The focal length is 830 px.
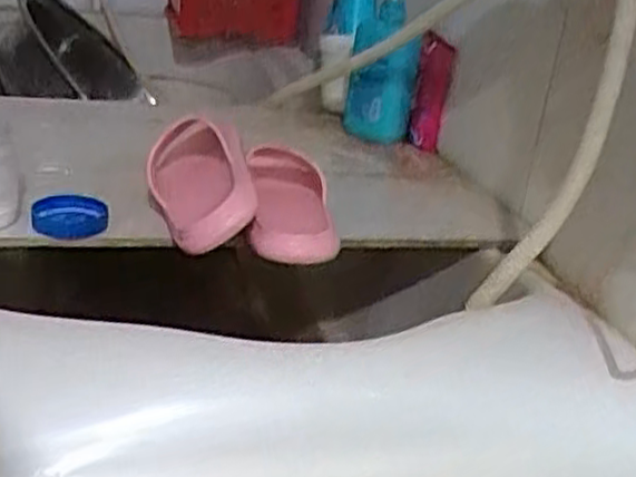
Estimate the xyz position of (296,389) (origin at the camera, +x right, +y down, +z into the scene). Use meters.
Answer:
(-0.014, 0.098, 0.537)

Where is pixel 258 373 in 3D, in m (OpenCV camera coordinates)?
(-0.039, 0.088, 0.541)

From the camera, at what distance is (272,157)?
871 mm

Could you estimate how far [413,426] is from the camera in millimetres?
543

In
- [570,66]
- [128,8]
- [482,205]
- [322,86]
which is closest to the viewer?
[570,66]

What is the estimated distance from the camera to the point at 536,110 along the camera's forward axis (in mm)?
857

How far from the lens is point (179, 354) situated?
547 mm

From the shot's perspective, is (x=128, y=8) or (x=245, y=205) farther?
(x=128, y=8)

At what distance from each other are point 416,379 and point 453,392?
0.091ft

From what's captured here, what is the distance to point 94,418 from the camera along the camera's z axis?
0.524 metres

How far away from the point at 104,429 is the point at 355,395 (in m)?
0.162

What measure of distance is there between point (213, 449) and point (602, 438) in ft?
0.884

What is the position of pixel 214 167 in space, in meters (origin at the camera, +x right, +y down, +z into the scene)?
(-0.105, -0.071, 0.834)

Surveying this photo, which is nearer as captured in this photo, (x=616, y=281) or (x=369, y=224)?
(x=616, y=281)

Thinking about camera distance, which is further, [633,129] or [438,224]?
[438,224]

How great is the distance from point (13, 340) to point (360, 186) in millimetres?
541

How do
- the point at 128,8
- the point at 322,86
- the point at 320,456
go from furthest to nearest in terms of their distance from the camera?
the point at 128,8 → the point at 322,86 → the point at 320,456

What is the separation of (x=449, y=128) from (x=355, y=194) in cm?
16.7

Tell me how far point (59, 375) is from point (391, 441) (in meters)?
0.219

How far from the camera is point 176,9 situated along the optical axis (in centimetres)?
168.5

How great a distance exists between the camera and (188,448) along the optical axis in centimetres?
51.2

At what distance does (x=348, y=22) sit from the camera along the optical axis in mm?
1127

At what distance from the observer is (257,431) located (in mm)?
520
